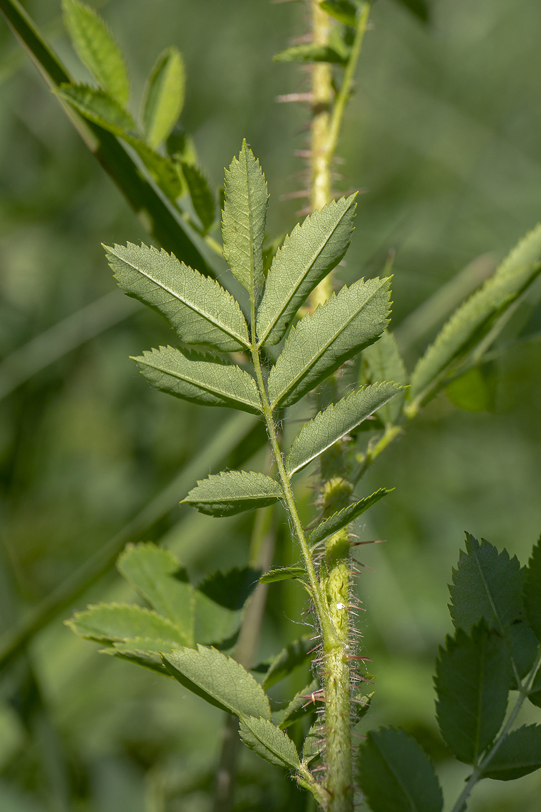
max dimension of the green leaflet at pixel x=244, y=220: 2 cm
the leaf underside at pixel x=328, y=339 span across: 1 cm
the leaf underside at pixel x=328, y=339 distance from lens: 14 cm
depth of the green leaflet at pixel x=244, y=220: 13 cm
